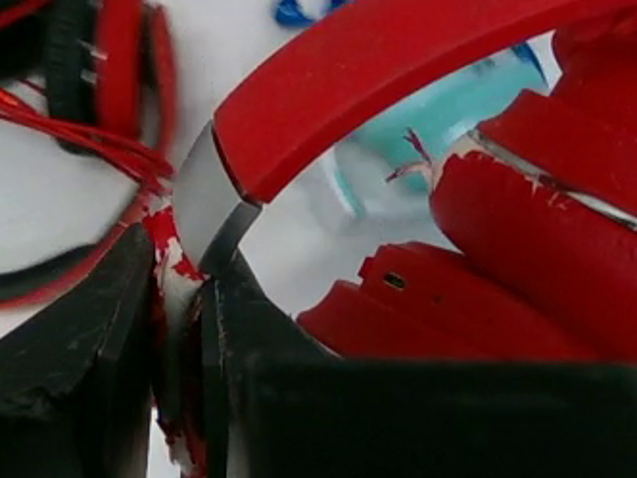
Q: Going by depth from the camera, is the spot at pixel (624, 116) the nearer one relative to the red headphones @ (442, 43)? Reply YES or NO.
A: NO
Q: Judging by depth only, is the spot at pixel (167, 404) nearer to the viewer than the spot at pixel (545, 181)? Reply YES or NO.
A: YES
Q: Which has more distance from the camera: the spot at pixel (131, 14) or the spot at pixel (588, 342)?
A: The spot at pixel (131, 14)
Q: The spot at pixel (413, 429) is it farther from camera than the spot at pixel (371, 83)? Reply YES or NO.
A: NO
